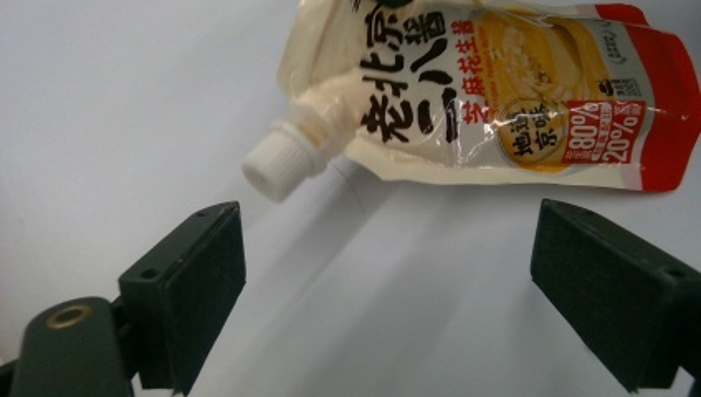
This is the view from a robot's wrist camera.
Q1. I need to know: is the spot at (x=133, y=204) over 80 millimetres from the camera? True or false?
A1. true

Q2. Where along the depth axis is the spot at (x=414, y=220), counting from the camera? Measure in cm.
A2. Depth: 15 centimetres.

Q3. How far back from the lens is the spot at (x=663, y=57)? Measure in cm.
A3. Approximately 13 centimetres.

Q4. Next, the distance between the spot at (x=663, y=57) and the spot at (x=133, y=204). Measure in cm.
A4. Straight line: 23 centimetres.

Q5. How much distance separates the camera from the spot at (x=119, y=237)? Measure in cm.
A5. The depth is 15 centimetres.

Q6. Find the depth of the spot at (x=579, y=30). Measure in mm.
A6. 135 millimetres from the camera.

